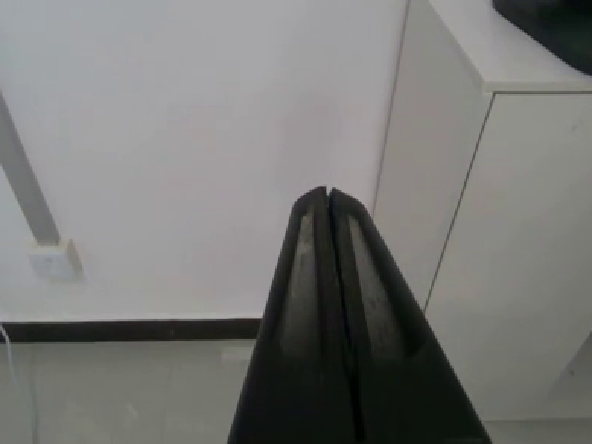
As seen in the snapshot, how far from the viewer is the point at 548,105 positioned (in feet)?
1.345

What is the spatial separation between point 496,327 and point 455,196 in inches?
9.81

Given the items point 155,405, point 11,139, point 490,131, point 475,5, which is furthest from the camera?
point 155,405

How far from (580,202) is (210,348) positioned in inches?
29.72

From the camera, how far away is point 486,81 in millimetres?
394

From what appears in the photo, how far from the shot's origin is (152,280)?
91.8 cm

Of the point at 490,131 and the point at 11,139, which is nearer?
the point at 490,131

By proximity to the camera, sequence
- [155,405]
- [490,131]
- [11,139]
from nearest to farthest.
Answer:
[490,131] → [11,139] → [155,405]

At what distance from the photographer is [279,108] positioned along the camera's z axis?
0.701 m

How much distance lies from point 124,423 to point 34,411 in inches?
6.92

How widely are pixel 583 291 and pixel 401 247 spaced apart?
0.730ft

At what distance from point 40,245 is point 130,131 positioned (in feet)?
0.922

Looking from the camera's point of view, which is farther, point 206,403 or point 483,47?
point 206,403

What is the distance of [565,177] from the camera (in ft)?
1.527

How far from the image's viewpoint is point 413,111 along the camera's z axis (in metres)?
0.603

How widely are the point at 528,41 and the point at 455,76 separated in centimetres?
7.2

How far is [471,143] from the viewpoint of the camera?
43.2 centimetres

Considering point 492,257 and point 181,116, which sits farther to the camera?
point 181,116

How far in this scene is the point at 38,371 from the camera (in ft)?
3.193

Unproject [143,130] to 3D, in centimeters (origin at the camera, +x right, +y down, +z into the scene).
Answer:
(-22.0, -13.2, 70.8)

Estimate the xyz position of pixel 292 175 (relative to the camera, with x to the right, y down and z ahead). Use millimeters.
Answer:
(-8, -72, 778)

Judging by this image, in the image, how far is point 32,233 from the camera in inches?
31.40

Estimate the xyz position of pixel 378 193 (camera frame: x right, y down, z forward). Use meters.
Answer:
(0.128, -0.044, 0.794)
